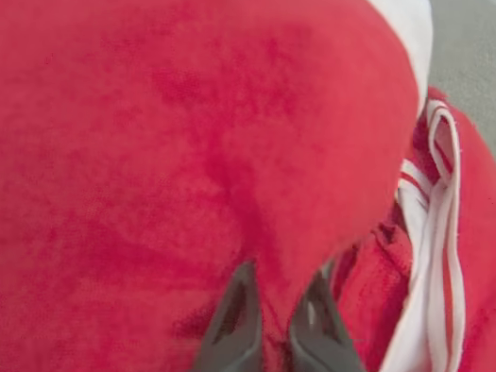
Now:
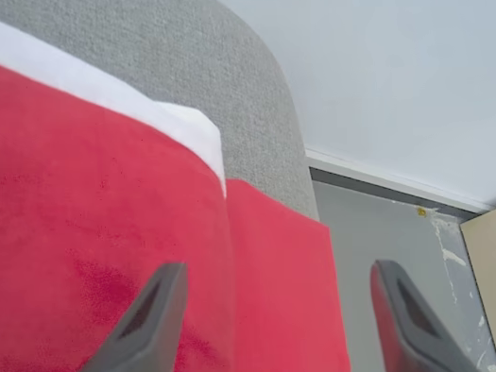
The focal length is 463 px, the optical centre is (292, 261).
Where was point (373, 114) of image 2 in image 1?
out of view
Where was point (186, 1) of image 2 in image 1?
out of view
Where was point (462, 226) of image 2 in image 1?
out of view
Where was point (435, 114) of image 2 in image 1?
out of view
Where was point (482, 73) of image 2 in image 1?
out of view
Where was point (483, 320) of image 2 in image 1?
out of view
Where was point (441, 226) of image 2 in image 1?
out of view
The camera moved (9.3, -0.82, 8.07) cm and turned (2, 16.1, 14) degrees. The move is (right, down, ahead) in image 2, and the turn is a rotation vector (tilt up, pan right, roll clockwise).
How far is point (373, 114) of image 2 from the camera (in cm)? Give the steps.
Match in image 1: out of view, so can't triangulate
Estimated depth ≈ 64.9 cm
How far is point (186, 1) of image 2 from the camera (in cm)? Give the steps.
Match in image 1: out of view, so can't triangulate
Estimated depth ≈ 28.9 cm
